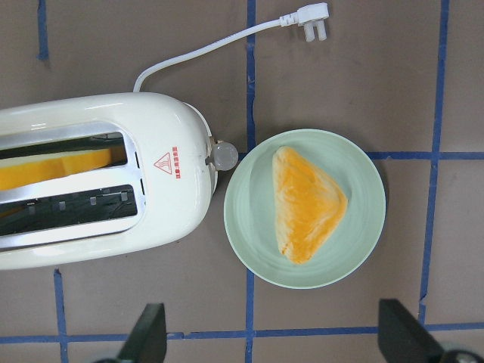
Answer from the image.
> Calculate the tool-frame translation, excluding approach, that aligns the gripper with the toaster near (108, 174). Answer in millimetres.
left 119 millimetres, up 50 millimetres
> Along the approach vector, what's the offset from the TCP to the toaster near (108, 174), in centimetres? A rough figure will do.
about 12 centimetres
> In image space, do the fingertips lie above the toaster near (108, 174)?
no
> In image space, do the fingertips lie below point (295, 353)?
no
